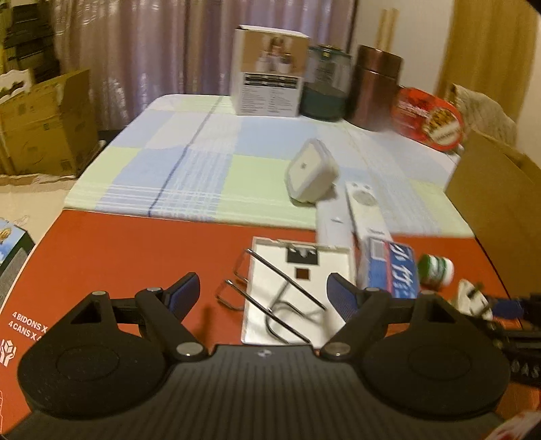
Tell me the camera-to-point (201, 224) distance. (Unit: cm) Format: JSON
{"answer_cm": 25}
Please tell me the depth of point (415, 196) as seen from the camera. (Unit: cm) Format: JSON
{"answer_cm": 34}
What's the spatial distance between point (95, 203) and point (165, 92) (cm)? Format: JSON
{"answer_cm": 131}
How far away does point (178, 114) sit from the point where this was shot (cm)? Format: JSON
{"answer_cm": 47}
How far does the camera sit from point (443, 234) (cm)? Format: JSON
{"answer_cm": 28}
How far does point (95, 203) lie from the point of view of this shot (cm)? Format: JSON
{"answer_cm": 25}
